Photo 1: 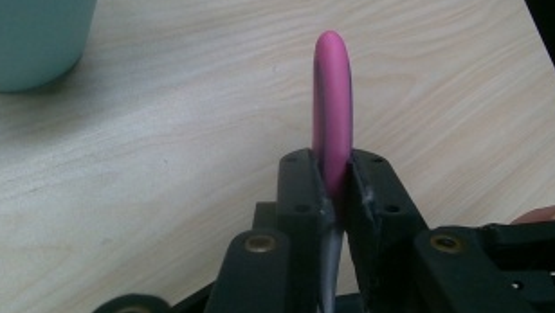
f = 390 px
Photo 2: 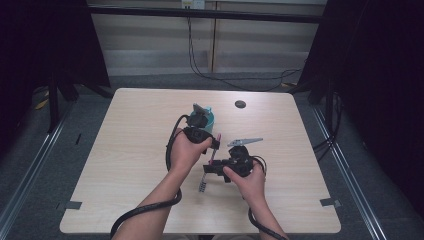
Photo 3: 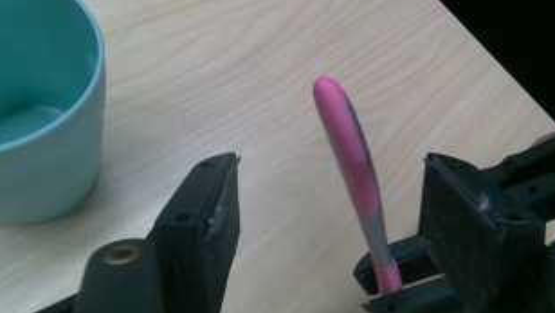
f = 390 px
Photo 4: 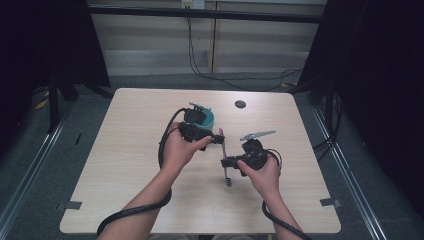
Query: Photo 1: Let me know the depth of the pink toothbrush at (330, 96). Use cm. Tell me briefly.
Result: Approximately 9.5 cm.
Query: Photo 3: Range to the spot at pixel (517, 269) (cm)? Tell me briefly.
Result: Approximately 6.9 cm.
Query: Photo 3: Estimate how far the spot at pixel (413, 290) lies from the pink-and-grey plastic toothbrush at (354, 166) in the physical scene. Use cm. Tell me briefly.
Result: 7.1 cm or so.
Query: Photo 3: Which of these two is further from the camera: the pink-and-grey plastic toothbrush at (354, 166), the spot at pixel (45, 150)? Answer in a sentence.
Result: The spot at pixel (45, 150) is further.
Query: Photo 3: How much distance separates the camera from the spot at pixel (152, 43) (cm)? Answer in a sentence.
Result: Its depth is about 28.0 cm.
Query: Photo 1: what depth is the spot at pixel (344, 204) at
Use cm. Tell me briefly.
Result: 10.0 cm.
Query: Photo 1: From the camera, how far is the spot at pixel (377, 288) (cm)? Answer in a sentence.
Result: The spot at pixel (377, 288) sits about 7.9 cm away.
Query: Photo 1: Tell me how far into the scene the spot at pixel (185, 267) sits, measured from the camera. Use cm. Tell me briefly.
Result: Looks like 18.9 cm.
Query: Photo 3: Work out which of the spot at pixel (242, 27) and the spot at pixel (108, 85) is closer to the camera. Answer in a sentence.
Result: Pretty sure it's the spot at pixel (108, 85).
